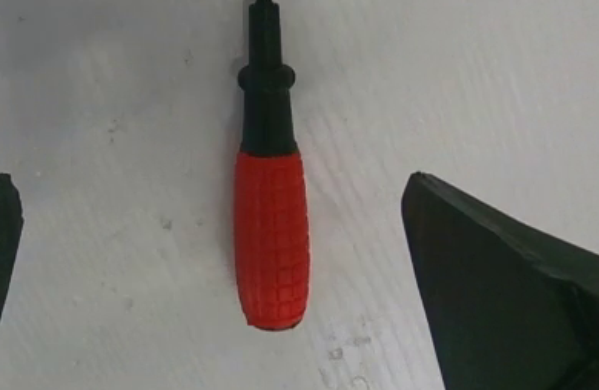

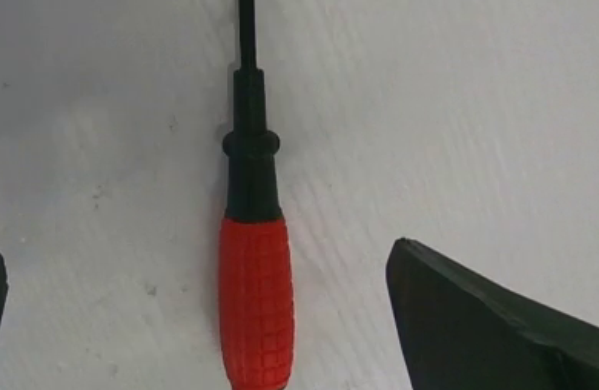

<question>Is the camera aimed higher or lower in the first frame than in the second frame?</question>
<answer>lower</answer>
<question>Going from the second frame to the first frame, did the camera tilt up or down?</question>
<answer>down</answer>
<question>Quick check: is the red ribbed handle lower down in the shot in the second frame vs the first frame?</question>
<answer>yes</answer>
